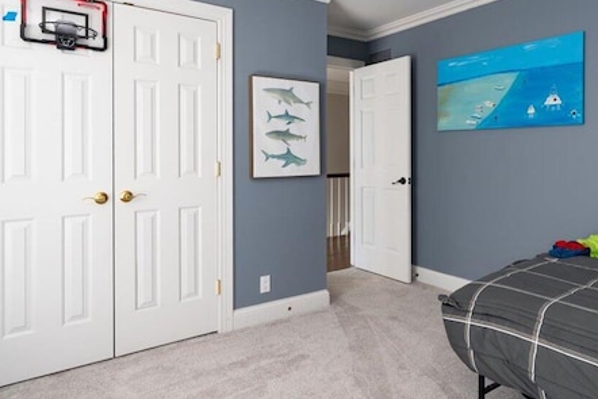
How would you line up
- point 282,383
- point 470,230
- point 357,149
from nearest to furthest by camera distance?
1. point 282,383
2. point 470,230
3. point 357,149

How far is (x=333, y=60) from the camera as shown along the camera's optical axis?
440 centimetres

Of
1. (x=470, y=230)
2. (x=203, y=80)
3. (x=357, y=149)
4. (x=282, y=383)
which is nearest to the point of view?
(x=282, y=383)

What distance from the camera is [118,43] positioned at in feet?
8.69

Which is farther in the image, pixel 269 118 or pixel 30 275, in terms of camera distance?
pixel 269 118

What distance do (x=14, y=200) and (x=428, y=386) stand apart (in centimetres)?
243

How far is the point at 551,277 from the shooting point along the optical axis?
189cm

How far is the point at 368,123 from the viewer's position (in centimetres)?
436

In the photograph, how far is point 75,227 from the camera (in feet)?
8.59

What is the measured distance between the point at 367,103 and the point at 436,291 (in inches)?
78.9

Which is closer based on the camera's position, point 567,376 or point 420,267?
point 567,376

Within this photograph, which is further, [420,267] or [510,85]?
[420,267]

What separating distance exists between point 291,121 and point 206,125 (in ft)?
2.16

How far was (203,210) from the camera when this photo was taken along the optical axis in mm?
3008

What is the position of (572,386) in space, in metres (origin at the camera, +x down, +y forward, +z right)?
(0.66, 1.43, 0.96)

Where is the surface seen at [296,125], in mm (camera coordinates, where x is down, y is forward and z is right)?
(-587, 3306, -6)

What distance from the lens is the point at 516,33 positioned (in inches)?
122

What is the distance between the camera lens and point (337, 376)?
2.40 m

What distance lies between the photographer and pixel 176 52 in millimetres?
2826

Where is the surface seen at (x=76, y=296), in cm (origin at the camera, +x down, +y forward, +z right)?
(55, 265, -127)

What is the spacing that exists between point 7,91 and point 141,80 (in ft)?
2.21

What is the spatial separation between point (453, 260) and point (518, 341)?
224cm

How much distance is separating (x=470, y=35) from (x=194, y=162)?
8.30ft
